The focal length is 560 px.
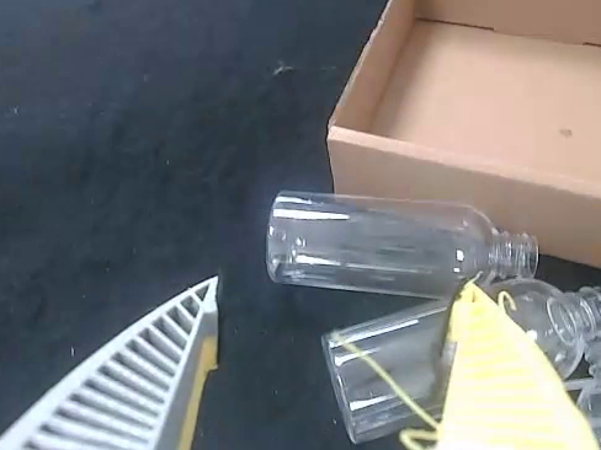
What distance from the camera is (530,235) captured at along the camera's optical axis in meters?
0.26

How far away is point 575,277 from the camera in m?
0.26

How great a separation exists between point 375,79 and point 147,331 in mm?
232

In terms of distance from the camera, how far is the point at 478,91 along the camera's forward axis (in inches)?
12.69

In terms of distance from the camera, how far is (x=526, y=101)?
0.31 metres

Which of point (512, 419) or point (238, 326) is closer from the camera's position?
point (512, 419)

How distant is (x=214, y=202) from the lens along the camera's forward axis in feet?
1.02

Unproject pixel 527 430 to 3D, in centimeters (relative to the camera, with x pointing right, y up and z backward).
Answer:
(3.4, -3.1, -8.8)

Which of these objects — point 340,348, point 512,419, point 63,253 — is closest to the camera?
point 512,419

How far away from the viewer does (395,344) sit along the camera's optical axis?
0.22 meters

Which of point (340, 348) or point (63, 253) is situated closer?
point (340, 348)

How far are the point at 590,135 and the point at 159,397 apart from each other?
0.910 feet

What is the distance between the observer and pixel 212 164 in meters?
0.33

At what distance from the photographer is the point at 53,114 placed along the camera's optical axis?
36.9 cm

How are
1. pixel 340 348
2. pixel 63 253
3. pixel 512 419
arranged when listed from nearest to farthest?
pixel 512 419 < pixel 340 348 < pixel 63 253

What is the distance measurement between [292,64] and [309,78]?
0.061 feet

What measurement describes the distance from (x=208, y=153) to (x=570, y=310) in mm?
207

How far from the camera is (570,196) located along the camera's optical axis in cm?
22.6

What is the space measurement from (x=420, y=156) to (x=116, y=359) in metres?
0.17

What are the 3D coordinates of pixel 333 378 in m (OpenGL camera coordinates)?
(0.012, -0.058, -0.217)

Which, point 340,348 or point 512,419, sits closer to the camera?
point 512,419

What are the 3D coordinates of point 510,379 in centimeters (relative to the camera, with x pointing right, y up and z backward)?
(3.6, -2.7, -10.0)

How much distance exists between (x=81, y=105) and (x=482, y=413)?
1.136ft
